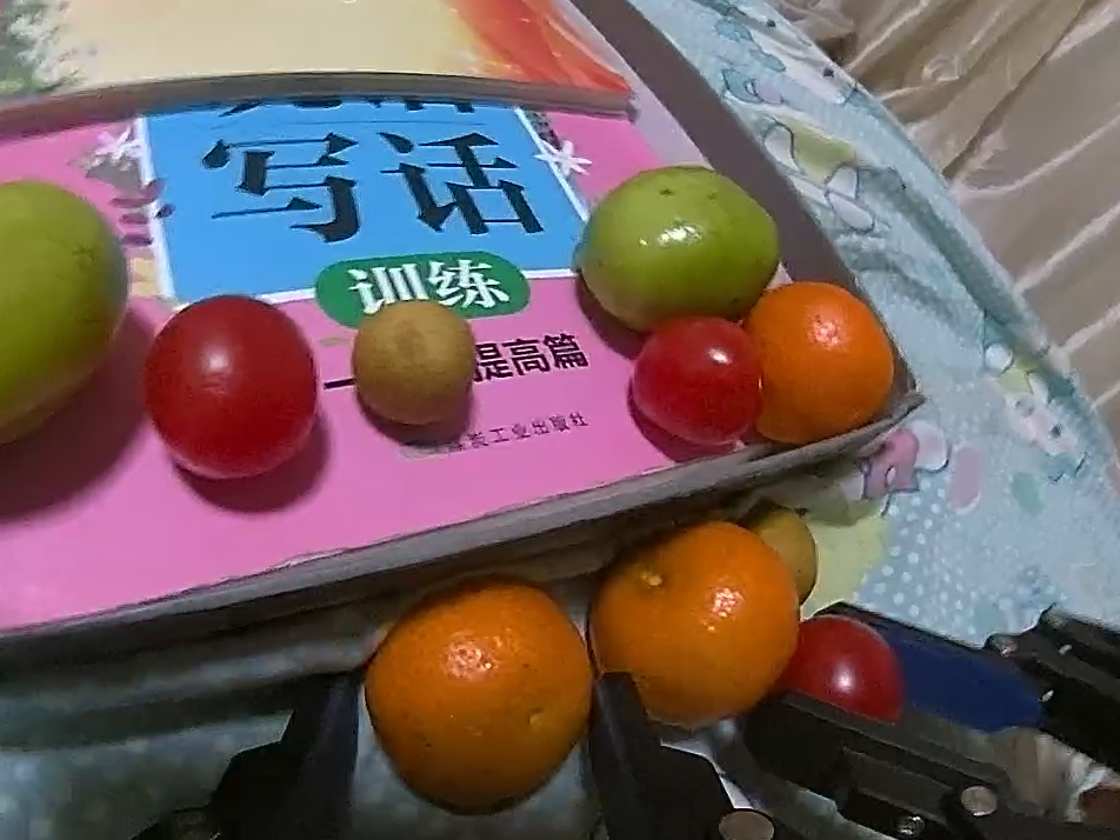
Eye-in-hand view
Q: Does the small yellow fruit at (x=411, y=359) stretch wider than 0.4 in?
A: Yes.
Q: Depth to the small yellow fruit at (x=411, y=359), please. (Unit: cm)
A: Looks like 12.3 cm.
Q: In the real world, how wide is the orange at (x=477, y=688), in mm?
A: 36 mm
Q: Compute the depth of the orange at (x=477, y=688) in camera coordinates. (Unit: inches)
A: Maybe 4.1 in.
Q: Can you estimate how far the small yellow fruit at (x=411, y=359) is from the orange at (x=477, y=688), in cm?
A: That's roughly 5.6 cm.
